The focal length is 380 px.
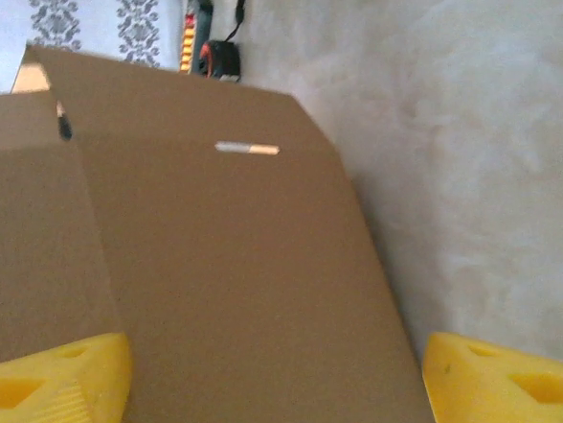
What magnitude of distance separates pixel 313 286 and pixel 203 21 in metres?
0.458

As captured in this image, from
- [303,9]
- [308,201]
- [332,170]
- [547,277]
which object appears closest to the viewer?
[547,277]

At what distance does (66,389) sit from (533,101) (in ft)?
0.571

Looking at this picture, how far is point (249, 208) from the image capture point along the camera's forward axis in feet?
0.515

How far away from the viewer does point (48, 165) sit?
0.375 feet

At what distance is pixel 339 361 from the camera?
159mm

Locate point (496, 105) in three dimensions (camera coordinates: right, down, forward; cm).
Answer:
(9.1, -4.5, 15.9)

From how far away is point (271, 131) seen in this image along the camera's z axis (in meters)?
0.187

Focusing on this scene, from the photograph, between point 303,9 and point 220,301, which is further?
point 303,9

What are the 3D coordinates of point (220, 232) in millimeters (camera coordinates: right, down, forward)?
(-23, 8, 144)

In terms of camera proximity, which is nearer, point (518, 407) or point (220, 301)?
point (518, 407)

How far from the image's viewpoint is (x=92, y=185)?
0.120 m

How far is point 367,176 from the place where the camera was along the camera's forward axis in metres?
0.240

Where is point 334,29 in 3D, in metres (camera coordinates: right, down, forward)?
(0.036, -0.124, 0.256)

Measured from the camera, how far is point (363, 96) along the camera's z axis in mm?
236

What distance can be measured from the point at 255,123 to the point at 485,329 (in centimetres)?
14.5

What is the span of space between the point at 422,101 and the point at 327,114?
0.089 metres

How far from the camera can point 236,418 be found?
0.402 ft

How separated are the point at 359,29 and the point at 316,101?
0.065 meters

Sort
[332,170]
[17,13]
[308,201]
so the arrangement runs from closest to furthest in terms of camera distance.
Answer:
[308,201], [332,170], [17,13]

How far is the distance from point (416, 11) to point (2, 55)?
68.4 centimetres

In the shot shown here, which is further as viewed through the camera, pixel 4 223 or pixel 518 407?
pixel 4 223

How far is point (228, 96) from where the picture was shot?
0.190 metres
